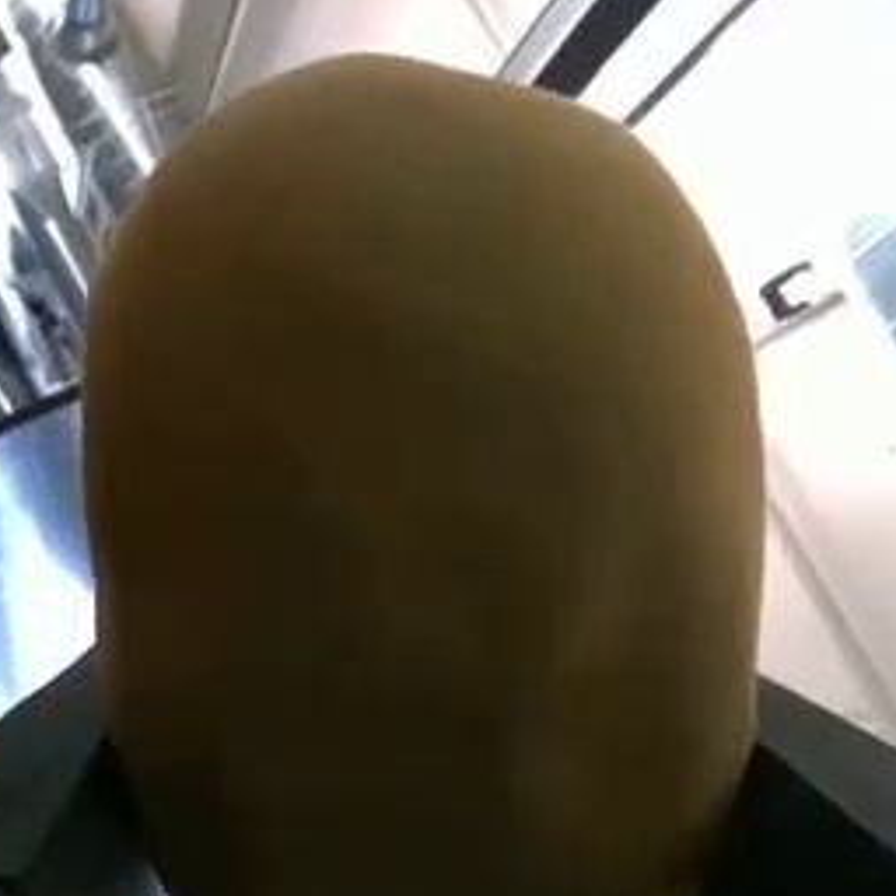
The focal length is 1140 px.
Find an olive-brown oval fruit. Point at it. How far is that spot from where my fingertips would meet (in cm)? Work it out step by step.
Where the fingertips would meet: pixel (397, 660), depth ≈ 11.0 cm
Olive-brown oval fruit: pixel (428, 537), depth ≈ 7.1 cm
Ahead = object depth − fingertip depth = 7.1 − 11.0 = -3.9 cm
Right of the fingertips ≈ -0.2 cm
Down from the fingertips ≈ -1.4 cm
Total distance = √(ahead² + right² + down²) = √((-3.9)² + (-0.2)² + (-1.4)²) = 4.1 cm
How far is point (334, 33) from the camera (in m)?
3.524
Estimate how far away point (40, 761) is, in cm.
7.6
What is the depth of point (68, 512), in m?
1.150
